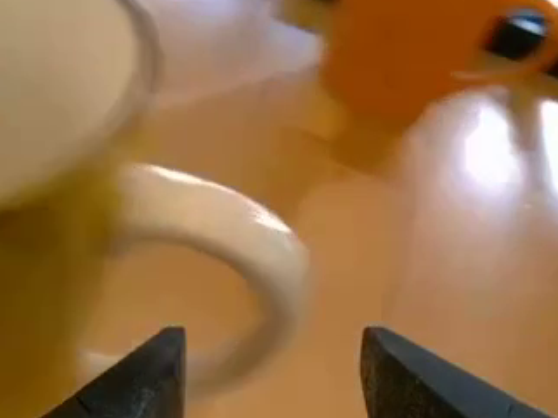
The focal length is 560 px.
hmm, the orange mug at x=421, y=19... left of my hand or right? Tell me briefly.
Measured against the claw, the orange mug at x=421, y=19 lies right.
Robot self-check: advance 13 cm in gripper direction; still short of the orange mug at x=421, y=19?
Yes.
